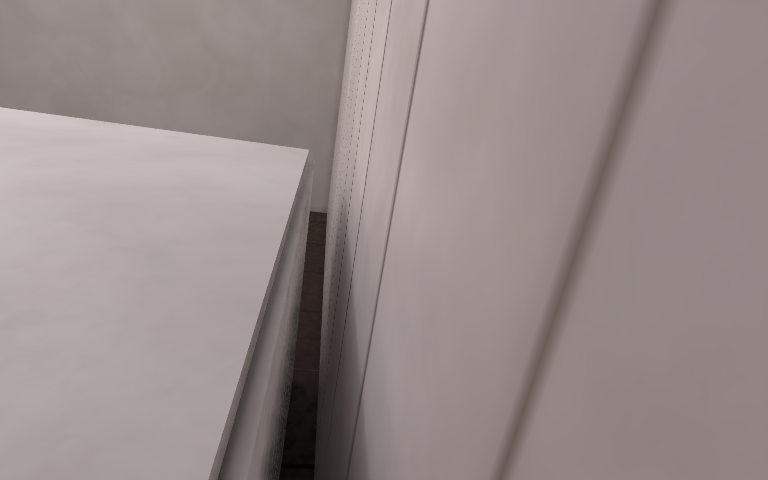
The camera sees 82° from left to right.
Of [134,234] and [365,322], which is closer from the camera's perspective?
[365,322]

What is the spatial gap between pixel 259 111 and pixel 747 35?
3.502 metres

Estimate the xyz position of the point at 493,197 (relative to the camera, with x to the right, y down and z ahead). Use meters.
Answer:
(0.045, -0.018, 0.183)

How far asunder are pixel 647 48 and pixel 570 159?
35mm

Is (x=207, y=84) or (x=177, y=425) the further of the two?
(x=207, y=84)

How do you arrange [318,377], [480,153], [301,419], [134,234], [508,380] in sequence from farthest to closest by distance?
[318,377] → [301,419] → [134,234] → [480,153] → [508,380]

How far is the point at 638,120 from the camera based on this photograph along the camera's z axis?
102 mm

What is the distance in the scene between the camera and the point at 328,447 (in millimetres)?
889

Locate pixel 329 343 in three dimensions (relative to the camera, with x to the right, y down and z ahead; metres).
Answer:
(-0.155, 0.295, 1.252)

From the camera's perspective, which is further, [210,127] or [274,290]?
[210,127]

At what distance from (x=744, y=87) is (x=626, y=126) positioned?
30mm

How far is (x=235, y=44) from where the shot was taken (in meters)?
3.123

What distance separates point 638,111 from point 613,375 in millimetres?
62

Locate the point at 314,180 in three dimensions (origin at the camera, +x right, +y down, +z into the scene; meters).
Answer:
(-0.559, -0.479, 3.536)

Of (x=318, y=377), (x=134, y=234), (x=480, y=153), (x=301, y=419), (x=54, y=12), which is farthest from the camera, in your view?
(x=54, y=12)

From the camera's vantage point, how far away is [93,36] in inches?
118.66

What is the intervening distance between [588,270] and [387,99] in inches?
19.05

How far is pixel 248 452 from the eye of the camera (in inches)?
12.99

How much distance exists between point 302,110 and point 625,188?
343.8 centimetres

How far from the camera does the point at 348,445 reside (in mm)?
571

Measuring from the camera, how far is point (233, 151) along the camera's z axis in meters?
1.166

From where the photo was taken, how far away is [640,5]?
10.6 cm

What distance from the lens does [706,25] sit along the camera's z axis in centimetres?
8.6
